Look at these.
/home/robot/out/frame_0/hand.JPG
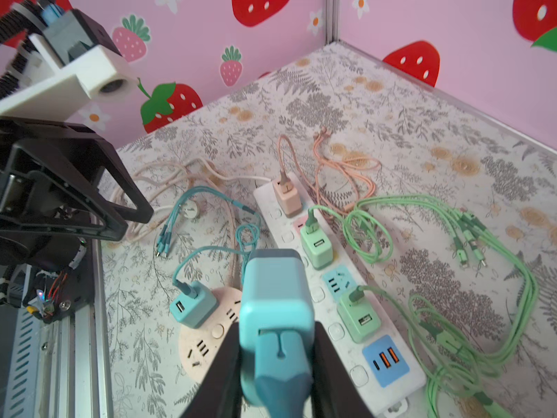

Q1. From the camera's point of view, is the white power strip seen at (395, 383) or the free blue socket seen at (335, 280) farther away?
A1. The free blue socket is farther.

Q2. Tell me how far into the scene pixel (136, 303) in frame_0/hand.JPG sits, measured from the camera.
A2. About 35.3 centimetres from the camera.

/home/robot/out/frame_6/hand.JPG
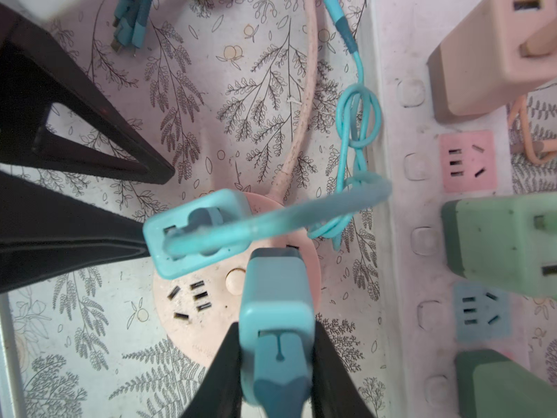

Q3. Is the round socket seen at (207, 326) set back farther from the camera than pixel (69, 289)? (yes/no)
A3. no

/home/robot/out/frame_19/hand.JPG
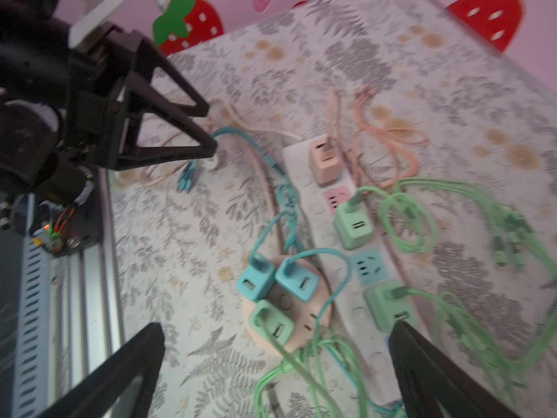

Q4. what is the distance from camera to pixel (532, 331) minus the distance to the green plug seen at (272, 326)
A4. The gap is 4.0 centimetres.

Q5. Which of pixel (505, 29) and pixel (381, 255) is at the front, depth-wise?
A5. Pixel (381, 255) is closer.

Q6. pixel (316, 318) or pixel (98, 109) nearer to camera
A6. I'd say pixel (98, 109).

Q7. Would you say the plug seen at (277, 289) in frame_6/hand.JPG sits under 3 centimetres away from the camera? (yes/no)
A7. no

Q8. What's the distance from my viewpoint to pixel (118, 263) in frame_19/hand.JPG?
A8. Maybe 33.3 centimetres.

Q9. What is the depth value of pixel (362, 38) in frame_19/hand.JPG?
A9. I'd say 46.8 centimetres.

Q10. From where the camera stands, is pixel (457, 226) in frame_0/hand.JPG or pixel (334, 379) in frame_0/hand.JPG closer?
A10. Pixel (334, 379) in frame_0/hand.JPG is closest.

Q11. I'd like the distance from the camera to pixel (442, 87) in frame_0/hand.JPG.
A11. It's about 50.7 centimetres away.

